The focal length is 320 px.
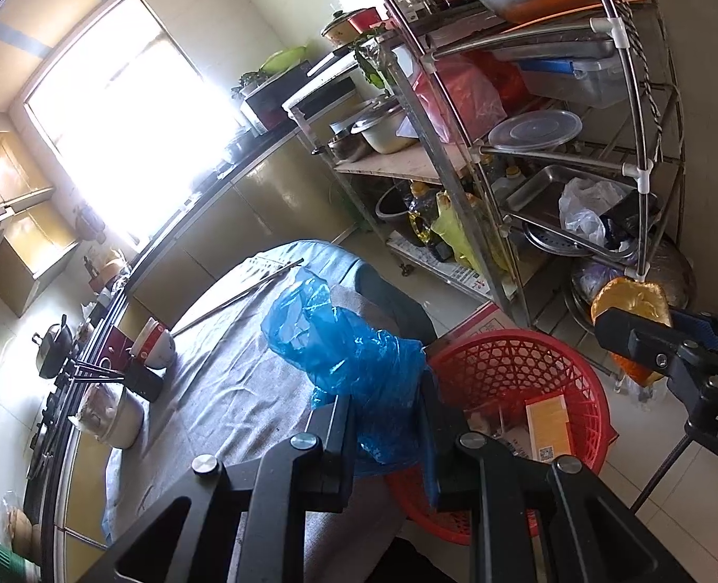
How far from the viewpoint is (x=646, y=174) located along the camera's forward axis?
242 millimetres

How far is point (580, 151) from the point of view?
64.0 centimetres

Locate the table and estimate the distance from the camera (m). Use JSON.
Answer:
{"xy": [236, 388], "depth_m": 0.471}

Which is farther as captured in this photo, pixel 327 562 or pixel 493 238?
pixel 493 238

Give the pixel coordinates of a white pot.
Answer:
(113,412)

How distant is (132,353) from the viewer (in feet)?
2.102

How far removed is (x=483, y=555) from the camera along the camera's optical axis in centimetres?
4.1

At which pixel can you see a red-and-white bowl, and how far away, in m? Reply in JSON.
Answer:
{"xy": [155, 344], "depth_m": 0.658}

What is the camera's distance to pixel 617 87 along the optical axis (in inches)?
12.83

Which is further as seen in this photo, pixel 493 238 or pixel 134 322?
pixel 134 322

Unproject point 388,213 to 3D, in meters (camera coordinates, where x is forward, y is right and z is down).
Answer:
(1.149, 0.106, -0.285)

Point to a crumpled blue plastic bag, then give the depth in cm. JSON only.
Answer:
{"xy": [351, 357], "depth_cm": 10.3}

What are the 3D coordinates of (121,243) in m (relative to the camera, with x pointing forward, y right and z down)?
(1.882, -1.753, -0.354)

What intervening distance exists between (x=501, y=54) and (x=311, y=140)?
0.742 metres

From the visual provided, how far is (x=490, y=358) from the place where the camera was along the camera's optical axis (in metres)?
0.361

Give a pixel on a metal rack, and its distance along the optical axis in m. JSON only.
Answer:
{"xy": [640, 174], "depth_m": 0.250}

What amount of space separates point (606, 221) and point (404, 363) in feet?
1.604

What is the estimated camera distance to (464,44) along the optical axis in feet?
1.071

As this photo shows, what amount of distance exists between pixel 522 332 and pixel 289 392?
295mm

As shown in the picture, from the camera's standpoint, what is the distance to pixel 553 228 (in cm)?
46.2

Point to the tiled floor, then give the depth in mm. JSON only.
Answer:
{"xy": [640, 441], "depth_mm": 470}

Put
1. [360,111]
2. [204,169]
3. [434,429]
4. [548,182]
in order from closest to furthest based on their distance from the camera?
[434,429]
[548,182]
[360,111]
[204,169]

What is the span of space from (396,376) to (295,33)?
2127 millimetres
